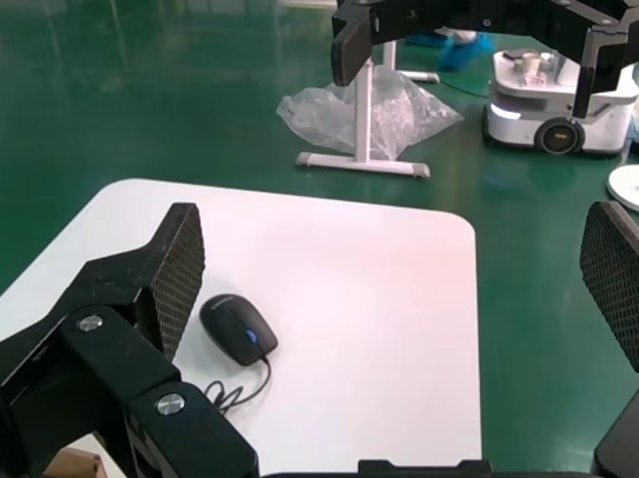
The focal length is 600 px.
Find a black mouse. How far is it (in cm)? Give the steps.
Location: (241, 333)
Opposite edges: (213, 298), (259, 357)
Size in pixels = sqrt((259 - 213)^2 + (357 - 298)^2) = 75 px
Actual size ≈ 7.9 cm
Distance = focal length * actual size / size in pixels = 600 * 7.9 / 75 = 63.2 cm
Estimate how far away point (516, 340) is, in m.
1.616
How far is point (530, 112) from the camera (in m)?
2.160
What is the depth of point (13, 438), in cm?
9.5
